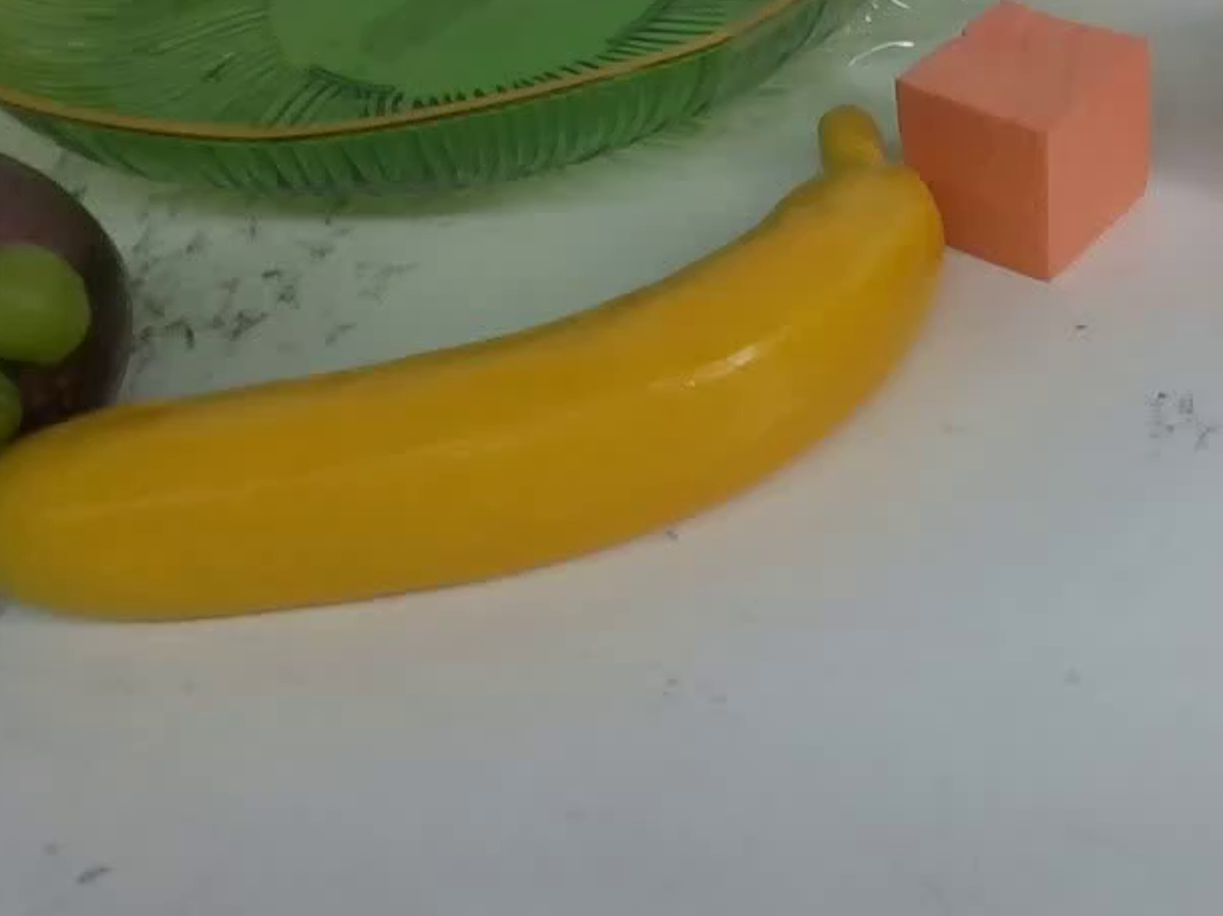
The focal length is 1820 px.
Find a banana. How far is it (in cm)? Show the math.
Location: (460, 438)
Edges: (37, 607), (944, 241)
Apparent span = √((944 − 37)² + (607 − 241)²) = 978 px
True span ≈ 16.2 cm
Distance from the camera = focal length × true span / apparent span = 1820 × 16.2 / 978 = 30.1 cm
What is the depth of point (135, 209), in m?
0.395
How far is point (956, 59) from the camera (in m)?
0.339
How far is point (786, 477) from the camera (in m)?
0.311
